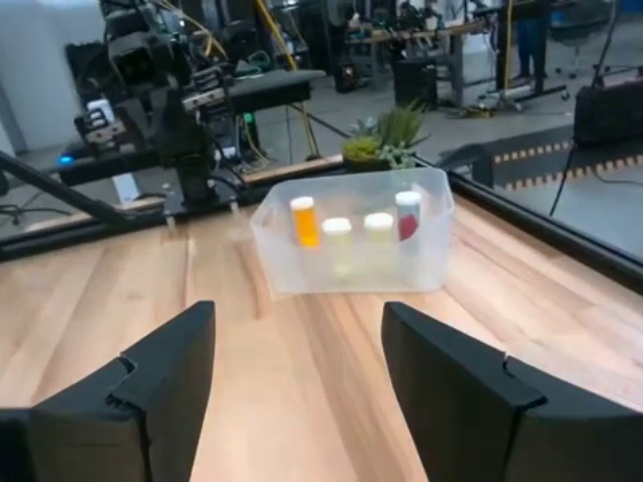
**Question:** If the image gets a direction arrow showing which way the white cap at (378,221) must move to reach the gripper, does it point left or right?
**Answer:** left

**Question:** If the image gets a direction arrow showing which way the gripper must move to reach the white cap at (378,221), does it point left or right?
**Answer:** right

